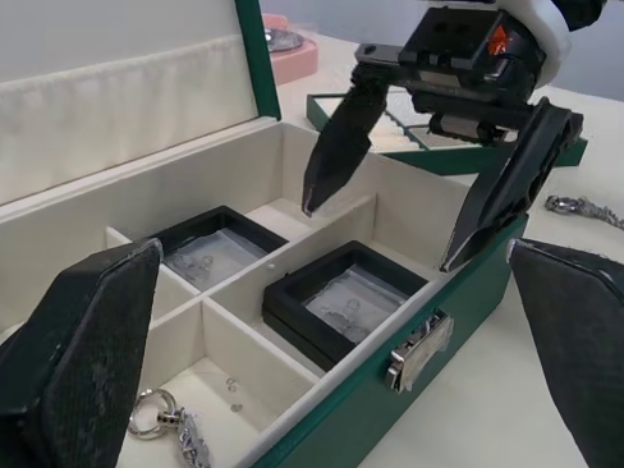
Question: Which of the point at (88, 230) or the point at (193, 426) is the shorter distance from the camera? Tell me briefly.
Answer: The point at (193, 426) is nearer.

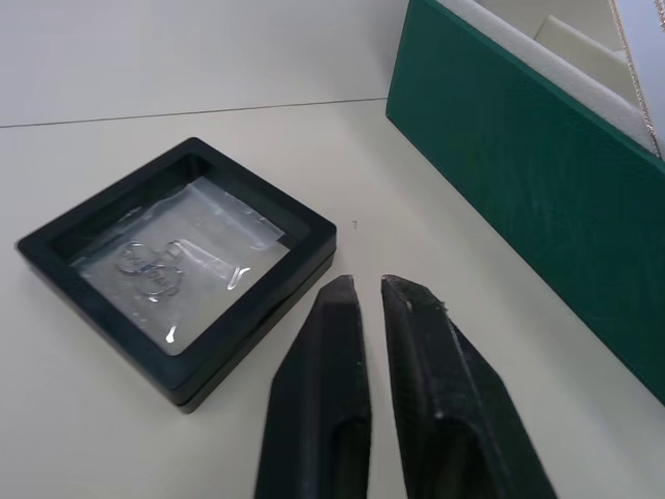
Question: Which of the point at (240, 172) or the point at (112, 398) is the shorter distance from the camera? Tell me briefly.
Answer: The point at (112, 398) is nearer.

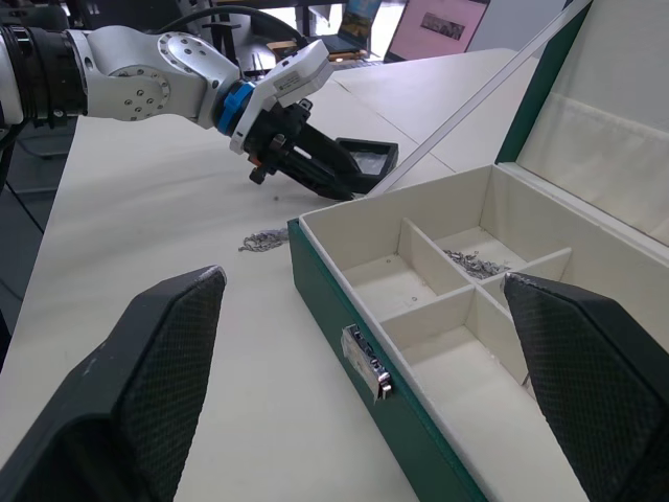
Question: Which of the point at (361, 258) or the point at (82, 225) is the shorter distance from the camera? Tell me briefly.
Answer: The point at (361, 258) is nearer.

